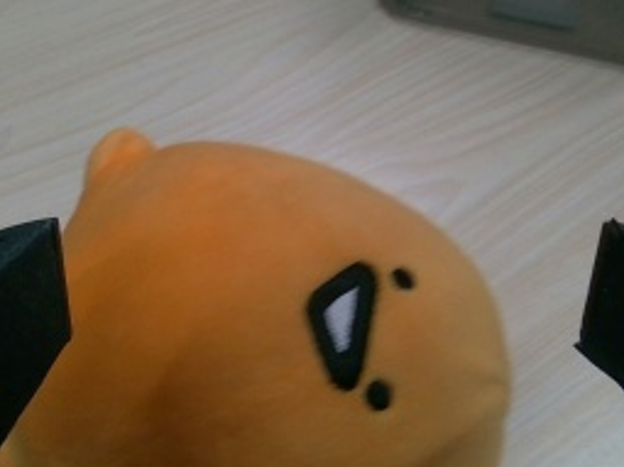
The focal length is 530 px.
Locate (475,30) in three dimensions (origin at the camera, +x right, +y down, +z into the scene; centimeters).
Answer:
(10.0, -12.5, 32.8)

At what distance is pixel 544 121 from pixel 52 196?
10.29 inches

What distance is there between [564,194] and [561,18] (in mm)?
118

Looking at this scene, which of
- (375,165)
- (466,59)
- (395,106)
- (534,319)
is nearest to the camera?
(534,319)

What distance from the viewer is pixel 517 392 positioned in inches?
8.65

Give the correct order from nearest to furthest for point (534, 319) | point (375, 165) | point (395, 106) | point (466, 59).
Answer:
point (534, 319) < point (375, 165) < point (395, 106) < point (466, 59)

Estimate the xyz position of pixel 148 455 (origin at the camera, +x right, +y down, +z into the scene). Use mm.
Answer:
(-46, 63, 148)

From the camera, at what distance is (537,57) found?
320 mm

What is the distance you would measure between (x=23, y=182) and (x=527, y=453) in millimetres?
255

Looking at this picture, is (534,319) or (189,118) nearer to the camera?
(534,319)

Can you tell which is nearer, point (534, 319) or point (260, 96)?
point (534, 319)

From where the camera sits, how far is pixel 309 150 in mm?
276

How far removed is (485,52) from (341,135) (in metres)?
0.112

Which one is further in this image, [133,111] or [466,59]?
[466,59]

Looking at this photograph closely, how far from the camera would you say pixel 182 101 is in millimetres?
288

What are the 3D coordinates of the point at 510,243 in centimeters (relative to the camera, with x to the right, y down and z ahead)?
(9.2, 0.4, 25.4)

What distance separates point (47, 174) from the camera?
258mm

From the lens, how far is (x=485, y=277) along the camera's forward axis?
24.5cm

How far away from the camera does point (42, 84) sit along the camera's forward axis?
289 millimetres

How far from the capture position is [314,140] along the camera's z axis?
0.279 meters

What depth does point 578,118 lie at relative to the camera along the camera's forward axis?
0.297 metres

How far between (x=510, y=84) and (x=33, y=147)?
0.872ft

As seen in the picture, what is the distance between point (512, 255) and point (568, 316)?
0.034 metres
